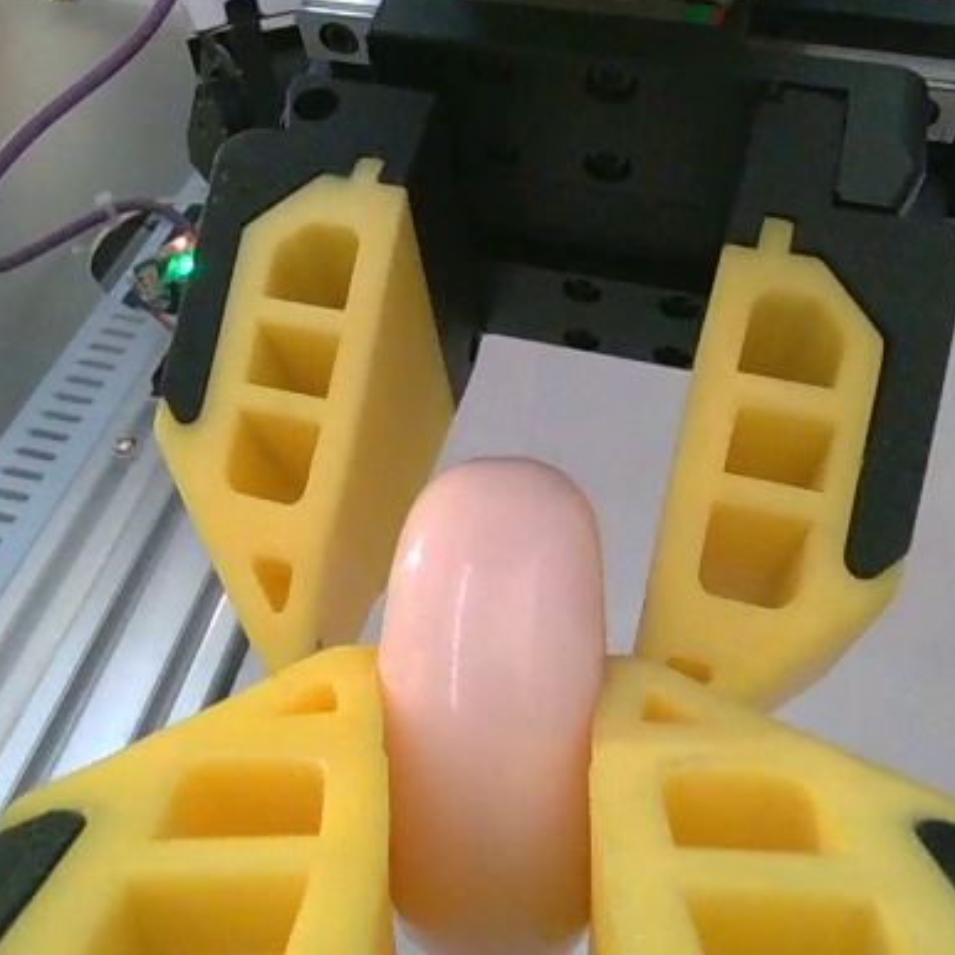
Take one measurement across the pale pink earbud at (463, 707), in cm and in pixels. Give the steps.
Physical size ≈ 1.7 cm
Endpoints: (384, 707), (595, 707)
Apparent size = 595 - 384 = 211 px
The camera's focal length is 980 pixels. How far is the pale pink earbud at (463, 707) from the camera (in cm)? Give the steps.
Distance from the camera = focal length * physical size / apparent size = 980 * 1.7 / 211 = 7.9 cm
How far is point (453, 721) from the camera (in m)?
0.075
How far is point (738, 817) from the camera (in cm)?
7.1
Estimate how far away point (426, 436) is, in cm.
14.5
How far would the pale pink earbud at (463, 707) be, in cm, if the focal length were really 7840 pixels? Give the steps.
Distance from the camera = focal length * physical size / apparent size = 7840 * 1.7 / 211 = 63.2 cm
